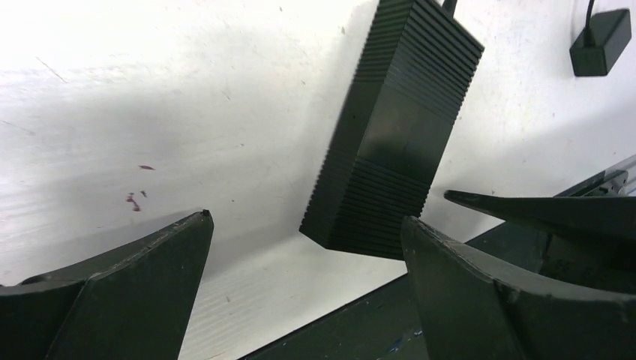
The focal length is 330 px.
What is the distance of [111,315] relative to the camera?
7.9 cm

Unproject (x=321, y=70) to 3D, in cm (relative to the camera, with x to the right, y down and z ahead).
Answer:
(0.3, -6.0, 17.0)

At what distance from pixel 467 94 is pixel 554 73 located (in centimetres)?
12.5

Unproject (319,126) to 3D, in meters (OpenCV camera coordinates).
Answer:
(0.002, -0.032, 0.178)

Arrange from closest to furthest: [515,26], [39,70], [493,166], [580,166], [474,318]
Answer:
[474,318], [39,70], [515,26], [493,166], [580,166]

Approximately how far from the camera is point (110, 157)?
13.1cm

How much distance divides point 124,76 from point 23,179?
0.05m

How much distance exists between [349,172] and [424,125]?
0.183 feet

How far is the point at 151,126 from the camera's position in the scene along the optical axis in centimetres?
13.6

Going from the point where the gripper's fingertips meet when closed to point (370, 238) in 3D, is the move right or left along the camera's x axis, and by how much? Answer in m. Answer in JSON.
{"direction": "right", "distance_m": 0.036}

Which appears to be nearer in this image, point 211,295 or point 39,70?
point 39,70

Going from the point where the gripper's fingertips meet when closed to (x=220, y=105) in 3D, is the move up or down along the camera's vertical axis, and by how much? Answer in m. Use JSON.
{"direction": "up", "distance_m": 0.053}

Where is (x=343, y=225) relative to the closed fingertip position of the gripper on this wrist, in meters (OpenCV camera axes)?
(0.019, 0.005, 0.020)

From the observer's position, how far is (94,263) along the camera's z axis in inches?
3.45

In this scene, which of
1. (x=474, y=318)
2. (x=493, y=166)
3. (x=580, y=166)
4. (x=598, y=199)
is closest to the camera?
(x=474, y=318)

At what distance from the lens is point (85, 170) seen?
127 millimetres

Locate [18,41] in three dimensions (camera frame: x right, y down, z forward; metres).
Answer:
(-0.101, -0.048, 0.109)

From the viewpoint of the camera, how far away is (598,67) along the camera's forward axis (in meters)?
0.29

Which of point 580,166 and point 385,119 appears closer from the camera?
point 385,119

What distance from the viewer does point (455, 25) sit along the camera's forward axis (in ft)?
0.57

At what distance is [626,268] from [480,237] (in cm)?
13.3

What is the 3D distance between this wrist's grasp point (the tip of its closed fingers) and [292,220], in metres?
0.04

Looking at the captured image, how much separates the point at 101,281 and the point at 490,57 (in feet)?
0.89

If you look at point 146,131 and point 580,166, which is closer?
point 146,131

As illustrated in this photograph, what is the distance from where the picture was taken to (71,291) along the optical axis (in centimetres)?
6.7

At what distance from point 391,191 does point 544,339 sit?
128mm

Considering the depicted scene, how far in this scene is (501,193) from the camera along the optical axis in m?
0.29
